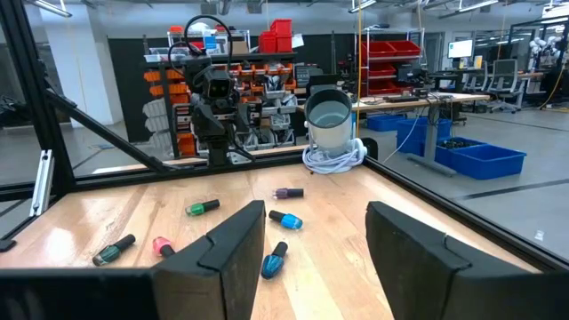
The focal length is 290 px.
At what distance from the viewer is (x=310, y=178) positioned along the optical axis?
633 millimetres

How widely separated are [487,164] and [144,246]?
3.01 m

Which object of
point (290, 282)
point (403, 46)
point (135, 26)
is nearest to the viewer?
point (290, 282)

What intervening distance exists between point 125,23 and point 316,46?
282.4 centimetres

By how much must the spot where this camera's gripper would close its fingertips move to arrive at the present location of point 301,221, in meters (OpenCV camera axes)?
(0.014, 0.076, 0.349)

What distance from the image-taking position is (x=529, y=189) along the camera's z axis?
7.798ft

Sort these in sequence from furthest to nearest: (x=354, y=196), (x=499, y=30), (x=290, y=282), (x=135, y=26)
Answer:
(x=499, y=30) → (x=135, y=26) → (x=354, y=196) → (x=290, y=282)

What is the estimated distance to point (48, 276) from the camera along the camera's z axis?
0.117 ft

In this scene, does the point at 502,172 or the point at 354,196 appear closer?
the point at 354,196

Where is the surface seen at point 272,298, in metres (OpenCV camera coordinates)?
(-0.016, 0.151, 0.319)

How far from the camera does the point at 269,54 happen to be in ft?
7.45

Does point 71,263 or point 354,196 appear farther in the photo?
point 354,196

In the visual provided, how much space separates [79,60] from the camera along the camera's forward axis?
164.78 inches

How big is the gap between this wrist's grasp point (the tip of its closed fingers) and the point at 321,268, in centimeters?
27.9

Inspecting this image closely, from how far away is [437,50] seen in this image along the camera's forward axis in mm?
4896

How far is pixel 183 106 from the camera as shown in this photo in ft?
7.88

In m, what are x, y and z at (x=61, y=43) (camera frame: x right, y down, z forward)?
(-3.228, -1.713, 4.096)

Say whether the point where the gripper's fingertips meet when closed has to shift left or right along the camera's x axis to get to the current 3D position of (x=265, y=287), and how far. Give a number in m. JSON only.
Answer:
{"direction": "left", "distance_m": 0.035}

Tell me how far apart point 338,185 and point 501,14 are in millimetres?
5983

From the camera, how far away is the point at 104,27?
13.709ft

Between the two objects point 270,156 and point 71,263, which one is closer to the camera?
point 71,263

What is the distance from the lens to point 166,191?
588 mm

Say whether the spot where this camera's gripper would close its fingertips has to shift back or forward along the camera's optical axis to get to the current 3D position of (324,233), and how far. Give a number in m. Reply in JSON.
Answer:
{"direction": "forward", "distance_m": 0.326}

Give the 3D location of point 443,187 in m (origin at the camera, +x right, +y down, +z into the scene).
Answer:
(1.377, 0.218, 2.519)

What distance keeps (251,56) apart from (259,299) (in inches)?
86.35

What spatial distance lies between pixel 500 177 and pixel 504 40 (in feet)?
11.43

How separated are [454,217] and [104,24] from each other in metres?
5.18
